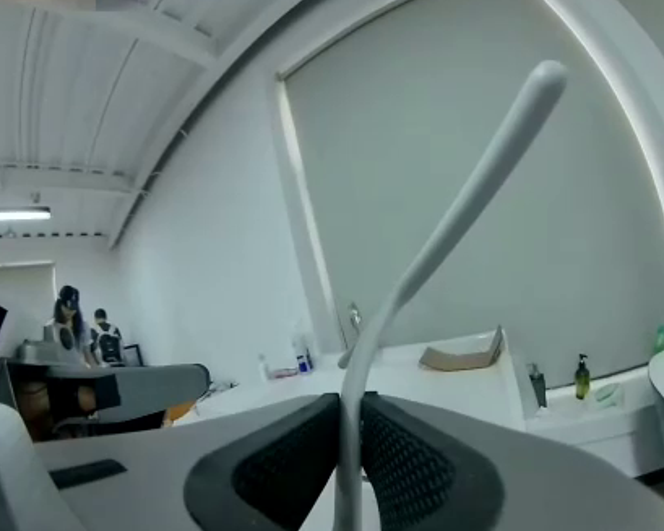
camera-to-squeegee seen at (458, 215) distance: 0.09 metres
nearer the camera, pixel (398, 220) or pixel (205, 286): Pixel (398, 220)
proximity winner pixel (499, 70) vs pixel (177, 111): Pixel (499, 70)
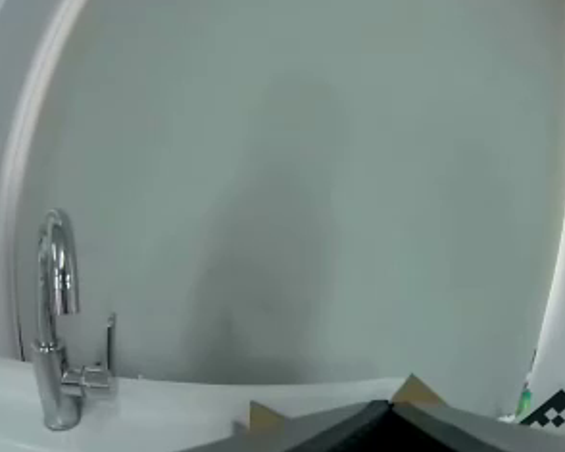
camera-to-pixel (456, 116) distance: 0.69 metres
